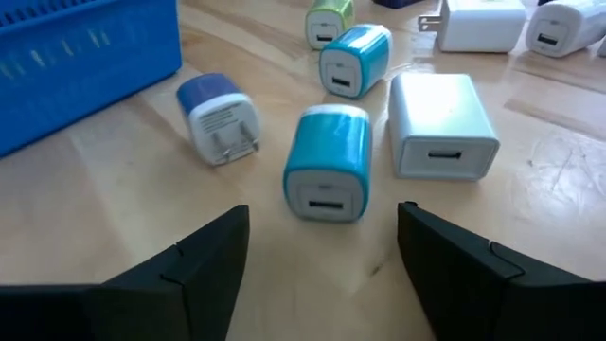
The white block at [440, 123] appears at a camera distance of 11.7 centimeters.
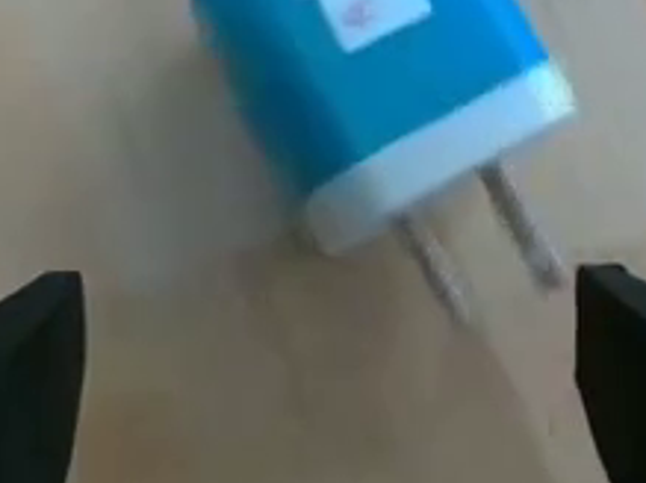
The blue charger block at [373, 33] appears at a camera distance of 10.7 centimeters.
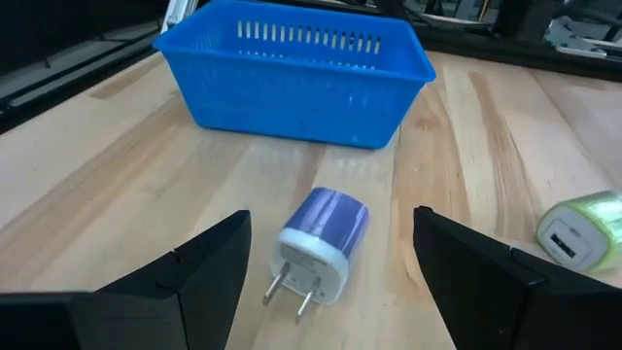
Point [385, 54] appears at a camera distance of 24.9 centimeters.
